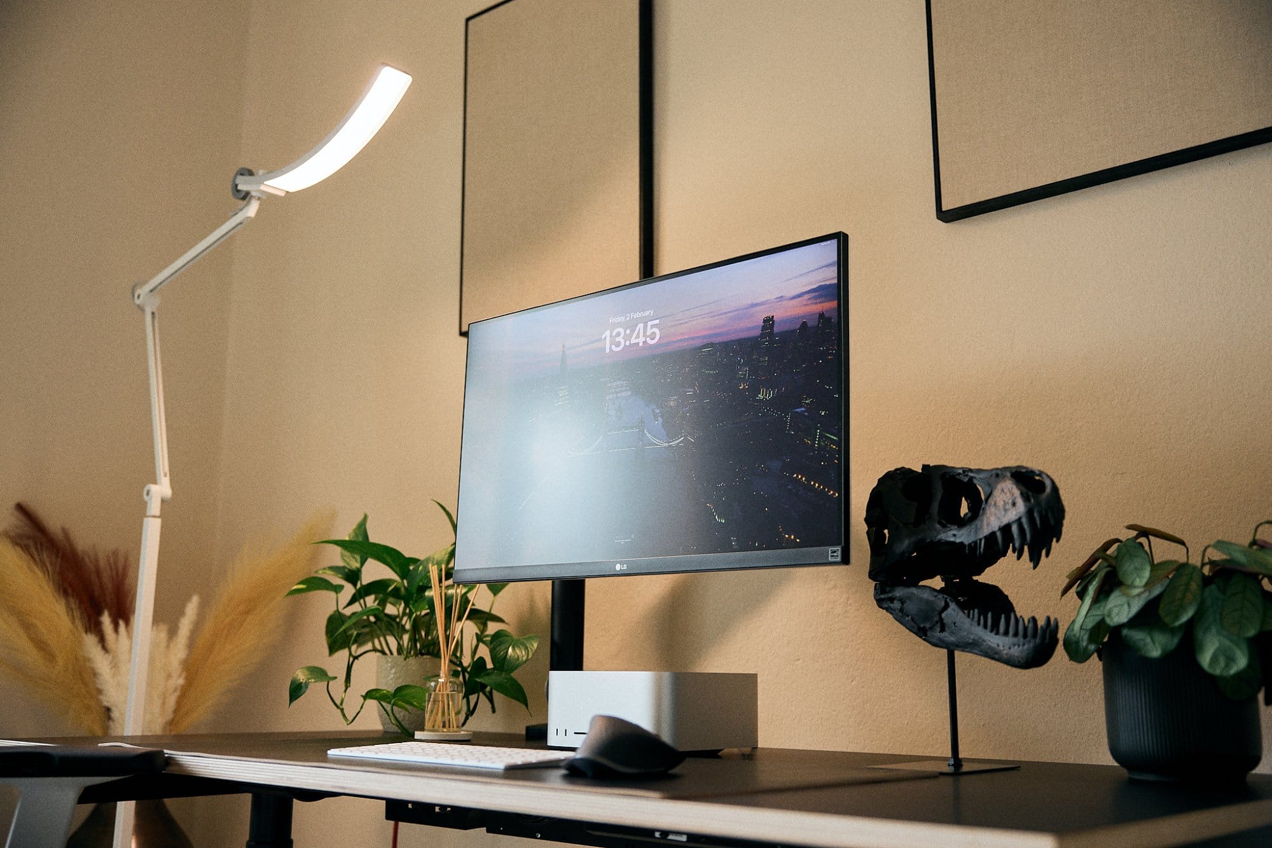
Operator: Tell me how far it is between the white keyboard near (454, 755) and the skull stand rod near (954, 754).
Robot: 54cm
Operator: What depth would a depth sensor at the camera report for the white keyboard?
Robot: 178cm
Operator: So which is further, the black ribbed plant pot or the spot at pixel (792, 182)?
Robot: the spot at pixel (792, 182)
